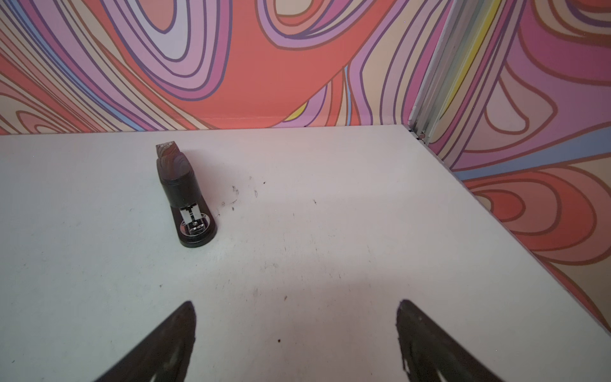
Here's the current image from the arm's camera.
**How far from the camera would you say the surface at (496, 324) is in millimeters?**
Approximately 168 millimetres

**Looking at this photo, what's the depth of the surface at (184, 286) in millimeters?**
Approximately 185 millimetres

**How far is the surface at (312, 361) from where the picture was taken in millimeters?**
Approximately 149 millimetres

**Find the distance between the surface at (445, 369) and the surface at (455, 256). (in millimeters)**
Approximately 184 millimetres

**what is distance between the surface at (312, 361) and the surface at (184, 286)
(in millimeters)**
Approximately 118 millimetres

